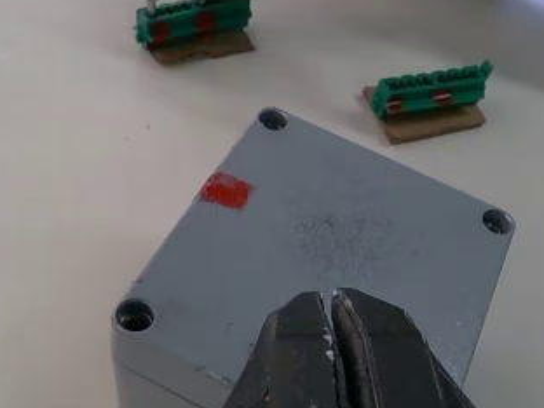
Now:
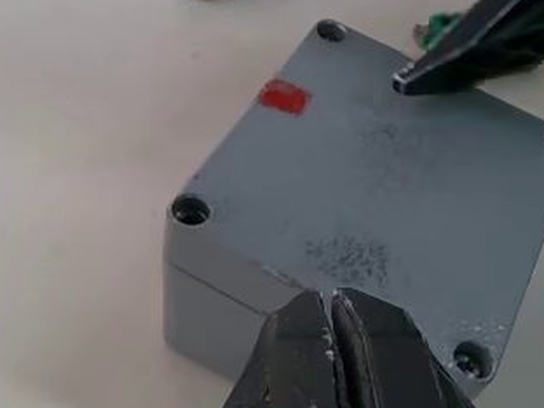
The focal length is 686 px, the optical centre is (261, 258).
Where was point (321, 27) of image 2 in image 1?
[264, 114]
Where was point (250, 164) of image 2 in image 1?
[196, 265]
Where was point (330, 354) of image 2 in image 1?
on the gripper
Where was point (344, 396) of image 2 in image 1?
on the gripper
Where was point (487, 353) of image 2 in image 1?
out of view
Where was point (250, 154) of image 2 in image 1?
[196, 254]
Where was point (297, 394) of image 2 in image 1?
on the gripper
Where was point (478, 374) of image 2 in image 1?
out of view
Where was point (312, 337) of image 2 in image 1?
on the gripper
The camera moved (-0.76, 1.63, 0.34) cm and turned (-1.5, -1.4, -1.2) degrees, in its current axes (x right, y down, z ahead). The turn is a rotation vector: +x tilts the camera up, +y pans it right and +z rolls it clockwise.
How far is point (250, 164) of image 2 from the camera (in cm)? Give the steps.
In image 1: (196, 265)
Lens distortion: small
Without the rotation = (196, 265) rotated by (1.5, 1.4, 1.2) degrees = (213, 246)
Parallax in y = 246 - 164 = 82 px
Pixels from centre = 246 - 258 = -12 px
Depth = (focal length * move down - pixels from centre * move ahead) / parallax = (686 * 1.63 - (-12) * 0.34) / 82 = (1118.18 - (-4.08)) / 82 = 1122.26 / 82 = 13.7 cm
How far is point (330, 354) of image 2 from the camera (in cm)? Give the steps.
In image 1: it moves with the camera, so can't triangulate
Estimated depth ≈ 7.4 cm
